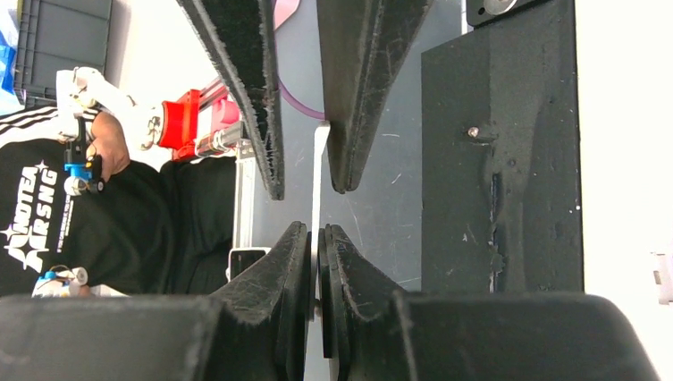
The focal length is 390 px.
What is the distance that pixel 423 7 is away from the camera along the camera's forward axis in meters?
0.088

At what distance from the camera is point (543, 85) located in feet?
0.922

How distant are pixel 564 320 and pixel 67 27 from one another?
2.341 metres

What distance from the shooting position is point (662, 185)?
0.224 m

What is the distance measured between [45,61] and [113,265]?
1.374 meters

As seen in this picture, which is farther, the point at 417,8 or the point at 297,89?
the point at 297,89

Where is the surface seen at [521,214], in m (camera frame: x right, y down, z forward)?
(0.136, 0.017, 0.289)

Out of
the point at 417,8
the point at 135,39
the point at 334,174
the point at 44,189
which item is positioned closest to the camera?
the point at 417,8

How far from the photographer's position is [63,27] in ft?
5.866

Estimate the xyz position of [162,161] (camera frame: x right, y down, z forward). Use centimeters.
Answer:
(-54.6, -9.1, 119.2)

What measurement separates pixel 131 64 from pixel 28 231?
1210 millimetres

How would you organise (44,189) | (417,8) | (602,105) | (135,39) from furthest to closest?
1. (135,39)
2. (44,189)
3. (602,105)
4. (417,8)

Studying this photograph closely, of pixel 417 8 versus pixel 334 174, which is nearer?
pixel 417 8

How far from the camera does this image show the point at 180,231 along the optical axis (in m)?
1.019

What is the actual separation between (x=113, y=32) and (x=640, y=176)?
2.285 metres

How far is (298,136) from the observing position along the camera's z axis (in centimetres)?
55.7

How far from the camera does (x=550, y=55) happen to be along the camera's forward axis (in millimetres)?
278

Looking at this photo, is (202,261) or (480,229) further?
(202,261)

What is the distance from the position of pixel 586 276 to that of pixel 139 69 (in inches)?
74.11

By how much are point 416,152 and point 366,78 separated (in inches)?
11.19

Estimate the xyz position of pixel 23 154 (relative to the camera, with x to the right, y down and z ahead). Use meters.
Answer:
(-0.778, -0.090, 0.925)

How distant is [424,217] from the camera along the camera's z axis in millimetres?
359

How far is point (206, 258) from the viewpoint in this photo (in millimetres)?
975
